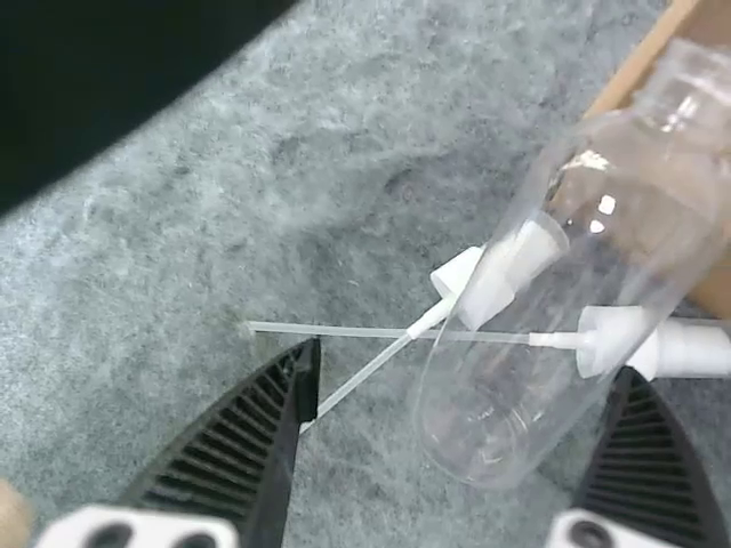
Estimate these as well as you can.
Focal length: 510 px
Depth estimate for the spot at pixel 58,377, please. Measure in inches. 7.6 in
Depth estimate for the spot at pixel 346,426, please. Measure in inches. 7.0 in
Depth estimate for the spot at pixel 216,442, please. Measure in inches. 3.7 in
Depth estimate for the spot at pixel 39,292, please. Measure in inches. 8.0 in
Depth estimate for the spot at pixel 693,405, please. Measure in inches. 6.9 in
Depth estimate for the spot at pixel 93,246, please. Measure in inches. 8.0 in
